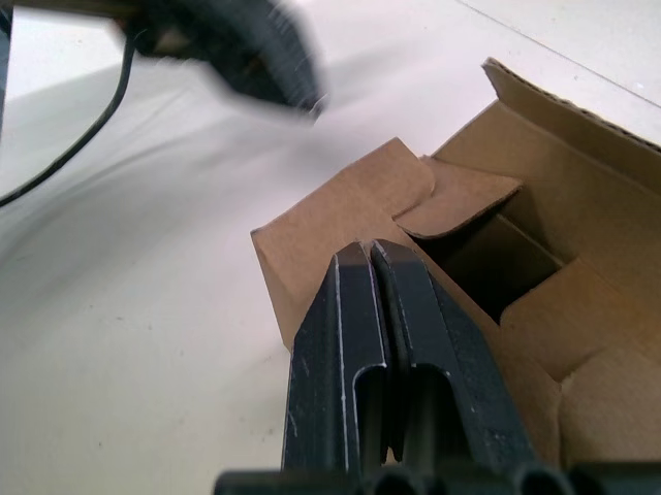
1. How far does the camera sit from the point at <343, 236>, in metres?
0.117 m from the camera.
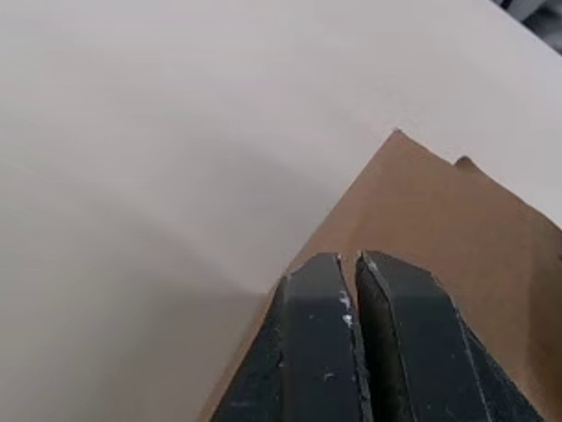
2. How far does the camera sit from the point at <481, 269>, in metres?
0.140 m from the camera.
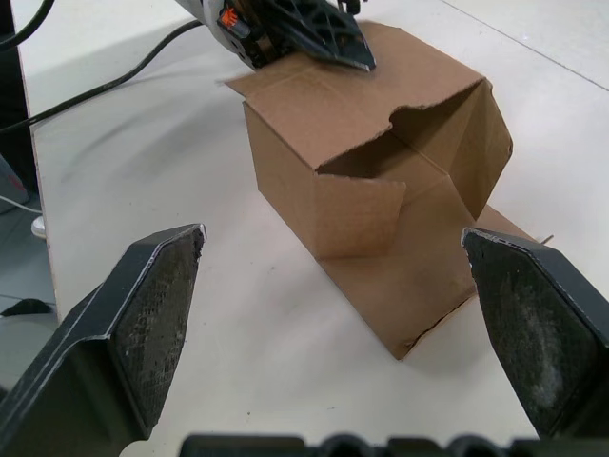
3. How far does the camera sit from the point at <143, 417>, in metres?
0.067 m from the camera.
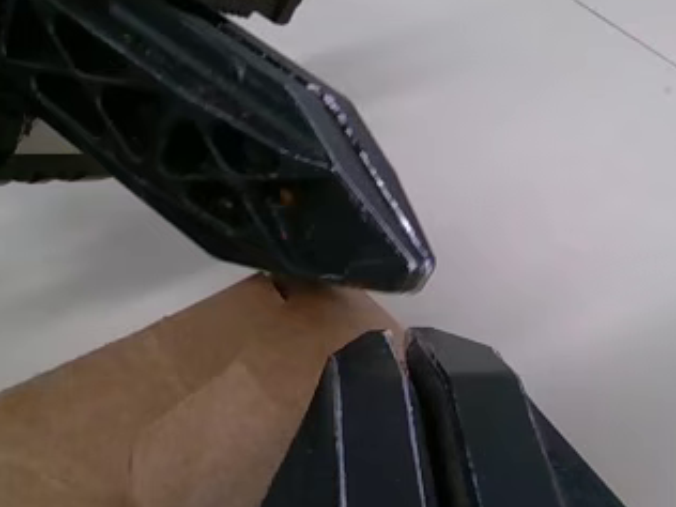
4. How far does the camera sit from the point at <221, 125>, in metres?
0.116 m from the camera.
